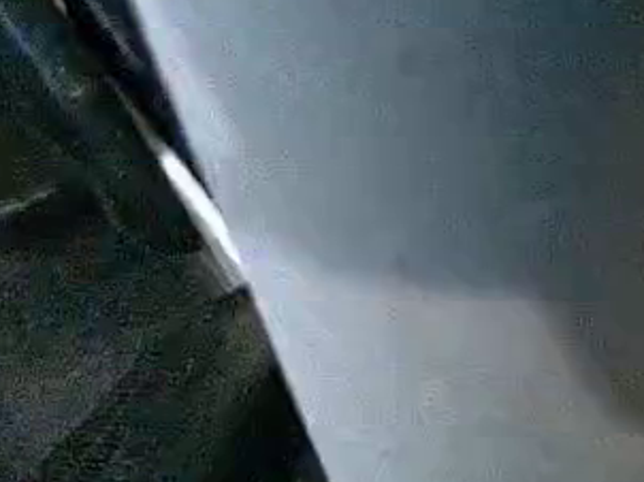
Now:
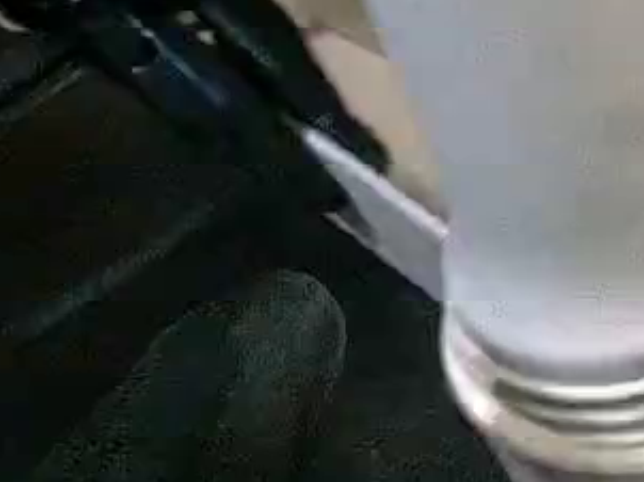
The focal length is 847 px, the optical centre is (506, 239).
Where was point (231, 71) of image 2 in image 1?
[91, 71]
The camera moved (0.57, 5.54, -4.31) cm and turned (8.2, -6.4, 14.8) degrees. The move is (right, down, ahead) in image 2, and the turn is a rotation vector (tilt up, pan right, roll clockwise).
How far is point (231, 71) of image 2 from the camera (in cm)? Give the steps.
Match in image 1: (91, 71)
Lens distortion: small
Corrected for the turn = (91, 71) rotated by (-8.2, 6.4, -14.8) degrees = (193, 291)
Disparity in y = 291 - 71 = 220 px
Pixels from centre = 291 - 239 = 52 px
Depth = (focal length × move down - pixels from centre × move ahead) / disparity = (847 × 5.54 - 52 × (-4.31)) / 220 = (4692.38 - (-224.12)) / 220 = 4916.5 / 220 = 22.3 cm
